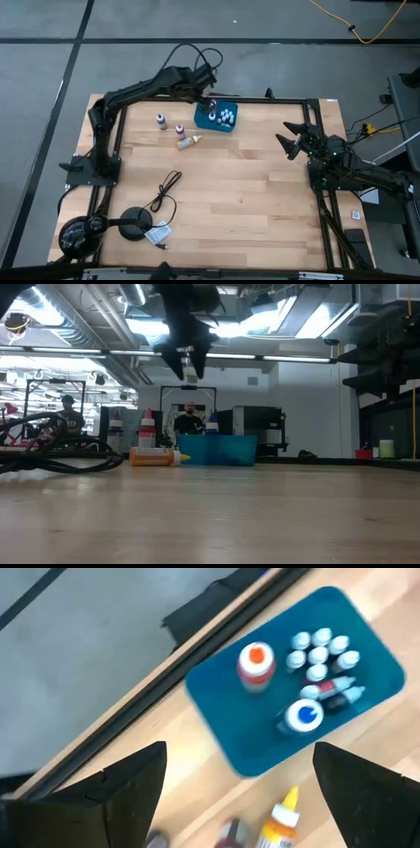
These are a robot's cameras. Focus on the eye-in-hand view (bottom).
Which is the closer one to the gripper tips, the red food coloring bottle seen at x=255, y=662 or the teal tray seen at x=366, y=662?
The red food coloring bottle
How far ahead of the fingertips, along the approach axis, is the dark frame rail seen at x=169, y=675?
8.5 in
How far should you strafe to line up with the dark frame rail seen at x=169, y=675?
Left: 2.5 in
